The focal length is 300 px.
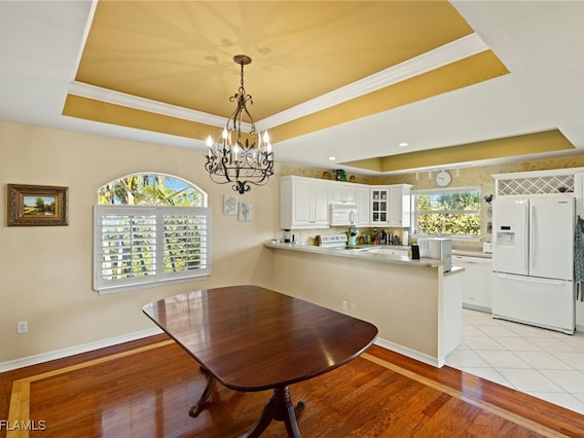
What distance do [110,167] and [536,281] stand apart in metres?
5.58

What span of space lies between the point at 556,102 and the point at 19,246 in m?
4.98

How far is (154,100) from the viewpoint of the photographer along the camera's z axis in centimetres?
321

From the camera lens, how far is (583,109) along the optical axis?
7.72 feet

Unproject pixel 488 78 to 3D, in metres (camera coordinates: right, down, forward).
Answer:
(1.30, -0.93, 1.92)

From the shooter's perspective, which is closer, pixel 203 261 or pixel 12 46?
pixel 12 46

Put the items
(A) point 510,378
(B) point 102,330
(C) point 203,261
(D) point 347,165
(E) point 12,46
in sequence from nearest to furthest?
(E) point 12,46, (A) point 510,378, (B) point 102,330, (C) point 203,261, (D) point 347,165

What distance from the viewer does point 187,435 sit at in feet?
6.95

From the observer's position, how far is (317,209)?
5.24 m

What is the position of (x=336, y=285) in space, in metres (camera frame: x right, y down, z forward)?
(0.61, 0.89, 3.99)

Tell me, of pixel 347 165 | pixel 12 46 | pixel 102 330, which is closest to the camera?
pixel 12 46

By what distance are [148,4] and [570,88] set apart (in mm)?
2779

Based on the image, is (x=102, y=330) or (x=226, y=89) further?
(x=102, y=330)

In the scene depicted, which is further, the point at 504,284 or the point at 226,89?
the point at 504,284

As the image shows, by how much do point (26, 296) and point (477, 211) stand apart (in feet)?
20.8

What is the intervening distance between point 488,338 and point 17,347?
17.0 ft

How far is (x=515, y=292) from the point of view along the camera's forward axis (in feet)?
13.3

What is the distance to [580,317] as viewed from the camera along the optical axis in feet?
12.2

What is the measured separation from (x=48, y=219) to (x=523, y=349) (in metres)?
5.38

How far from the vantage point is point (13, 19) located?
1.46 m

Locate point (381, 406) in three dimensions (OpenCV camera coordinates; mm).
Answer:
(725, 1502, 2372)

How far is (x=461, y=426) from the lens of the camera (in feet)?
6.96

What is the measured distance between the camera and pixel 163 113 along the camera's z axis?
11.1 ft
